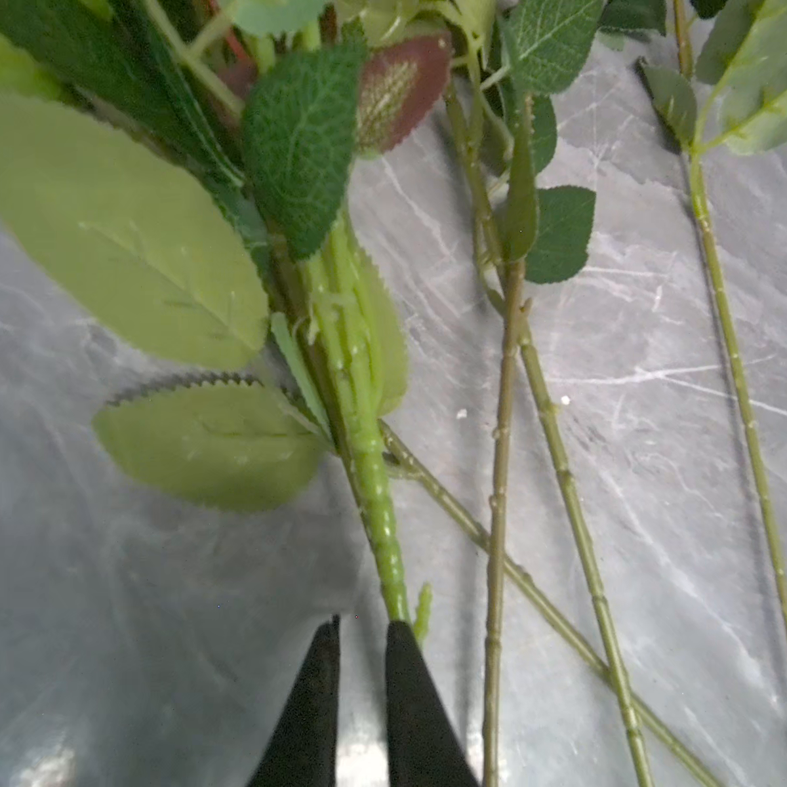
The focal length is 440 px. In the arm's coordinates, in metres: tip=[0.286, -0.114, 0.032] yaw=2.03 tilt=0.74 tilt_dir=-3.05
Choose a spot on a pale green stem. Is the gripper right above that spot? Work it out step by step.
Pale green stem: pixel (415, 471)
Spot straight below the gripper: (337, 627)
Offset right in the image ≈ 0.022 m
Offset up in the image ≈ 0.037 m
Image right, in the arm's axes = (cos(yaw), sin(yaw)) = (cos(2.03), sin(2.03)) = (-0.443, 0.896)
Image up, in the arm's axes = (-sin(yaw), cos(yaw)) = (-0.896, -0.443)
Move = offset right * image right + offset up * image up = 0.022 * (-0.443, 0.896) + 0.037 * (-0.896, -0.443) = (-0.043, 0.003) m
New position = tip + move = (0.286, -0.114) + (-0.043, 0.003) = (0.243, -0.111) m
Length of the move = sqrt((-0.043)^2 + 0.003^2) = 0.043 m
Lined up (within 0.02 m)? 0.043 >= 0.02, so no
